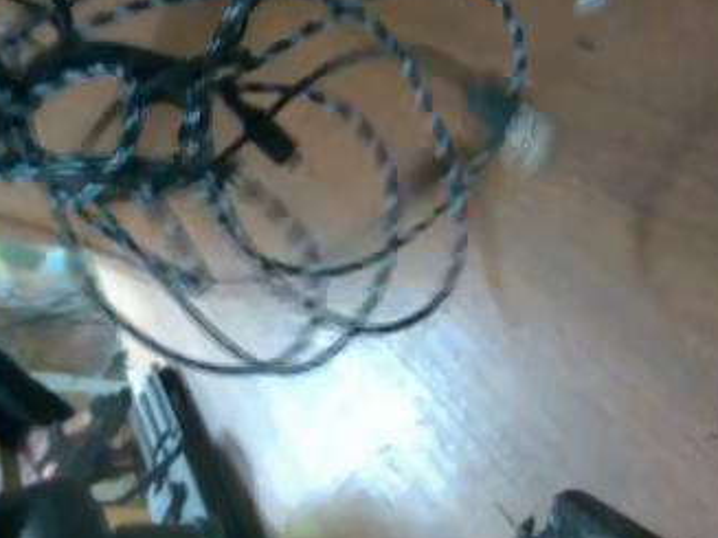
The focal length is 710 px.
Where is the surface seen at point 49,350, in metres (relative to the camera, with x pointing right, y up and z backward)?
(-1.108, -0.293, -2.424)

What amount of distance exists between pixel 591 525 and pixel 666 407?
227 millimetres

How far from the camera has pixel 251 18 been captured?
2.055ft

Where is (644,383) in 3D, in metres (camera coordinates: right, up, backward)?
(0.111, -0.045, -0.303)

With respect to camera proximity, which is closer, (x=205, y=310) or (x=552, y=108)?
(x=552, y=108)

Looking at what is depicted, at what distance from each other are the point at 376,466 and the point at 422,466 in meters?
0.036

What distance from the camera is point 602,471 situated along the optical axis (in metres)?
0.311

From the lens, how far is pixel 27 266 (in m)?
2.437

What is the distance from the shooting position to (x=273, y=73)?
0.581 meters

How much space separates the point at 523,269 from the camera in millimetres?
357

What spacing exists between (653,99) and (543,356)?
0.120m

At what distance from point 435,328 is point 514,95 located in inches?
5.02

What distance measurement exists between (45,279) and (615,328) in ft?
8.183

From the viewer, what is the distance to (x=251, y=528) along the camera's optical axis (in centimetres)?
49.8

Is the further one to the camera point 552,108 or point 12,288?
point 12,288

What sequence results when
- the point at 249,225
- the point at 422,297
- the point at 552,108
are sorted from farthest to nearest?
the point at 249,225
the point at 422,297
the point at 552,108

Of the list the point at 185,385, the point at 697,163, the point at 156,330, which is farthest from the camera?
the point at 156,330

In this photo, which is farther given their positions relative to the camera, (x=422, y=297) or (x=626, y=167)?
(x=422, y=297)

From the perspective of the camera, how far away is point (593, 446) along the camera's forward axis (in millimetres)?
315

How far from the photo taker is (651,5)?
0.328 metres

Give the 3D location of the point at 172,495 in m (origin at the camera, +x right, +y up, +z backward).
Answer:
(-0.145, -0.176, -0.540)

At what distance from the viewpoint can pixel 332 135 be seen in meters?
0.497

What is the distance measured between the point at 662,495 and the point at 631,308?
0.073 meters
